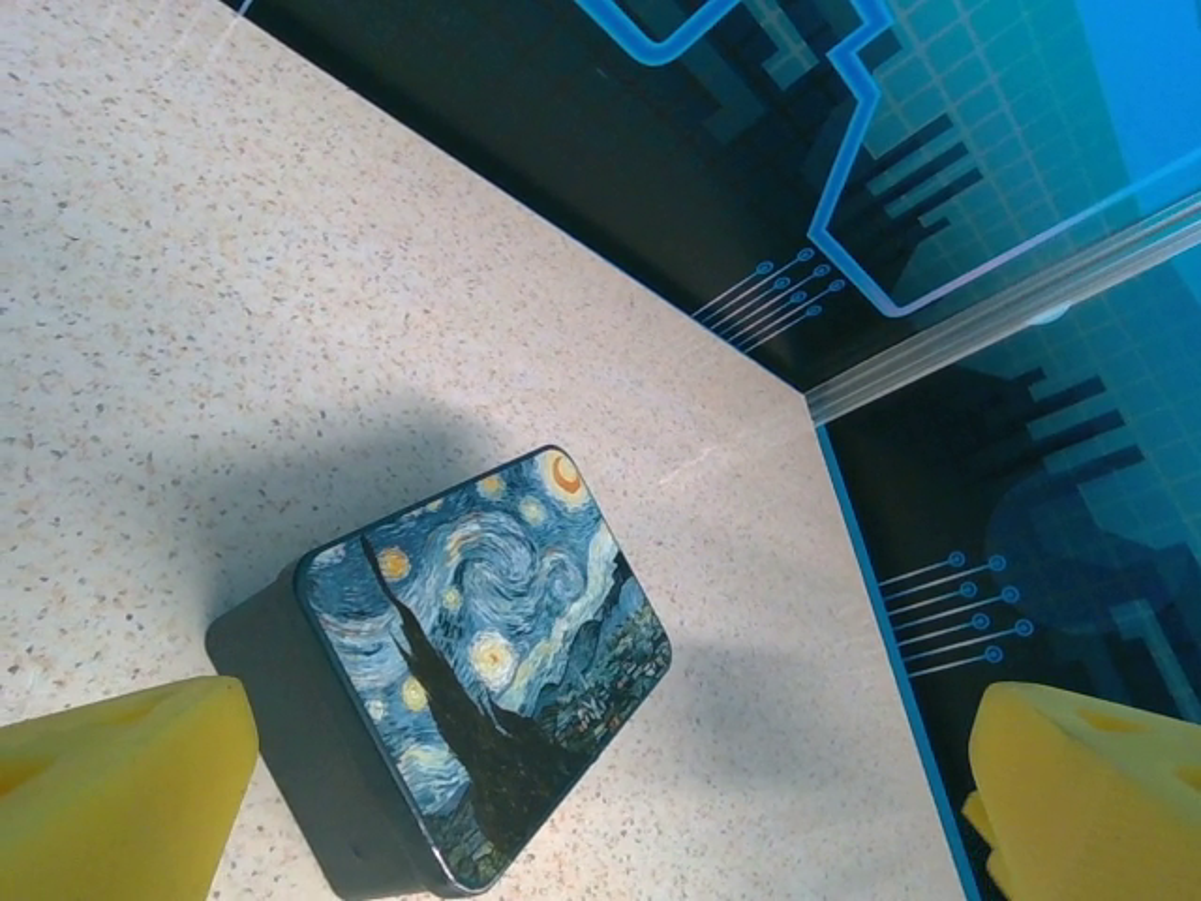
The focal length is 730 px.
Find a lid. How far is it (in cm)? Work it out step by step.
Position in the image: (494, 633)
Edge pixels: (422, 505), (572, 784)
Size in the image = √((572 - 422)² + (784 - 505)²) = 317 px
Physical size ≈ 12.6 cm
Distance from the camera = focal length × physical size / size in the image = 730 × 12.6 / 317 = 29.0 cm
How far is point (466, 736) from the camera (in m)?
0.261
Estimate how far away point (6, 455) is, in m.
0.256
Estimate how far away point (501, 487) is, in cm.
33.0
